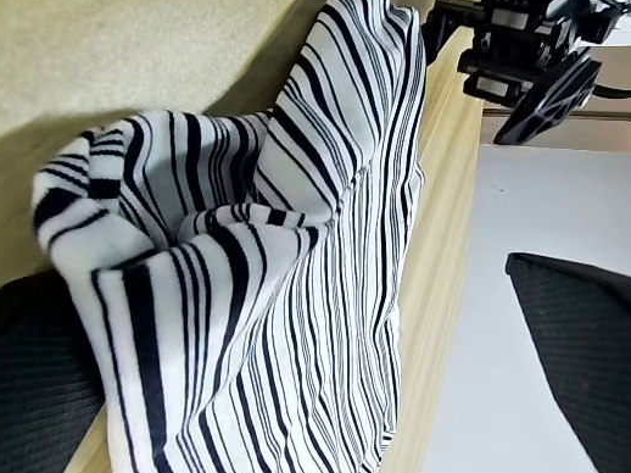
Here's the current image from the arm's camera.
1. Compared with the spot at pixel <569, 296>, is the spot at pixel <556, 85> farther from the camera?
A) No
B) Yes
B) Yes
2. What's the camera's distance to the spot at pixel <197, 205>?
A) 159 millimetres
B) 103 millimetres
B) 103 millimetres
3. how far between the spot at pixel <197, 205> and the spot at pixel <139, 329>
A) 40 millimetres
B) 75 millimetres
A) 40 millimetres
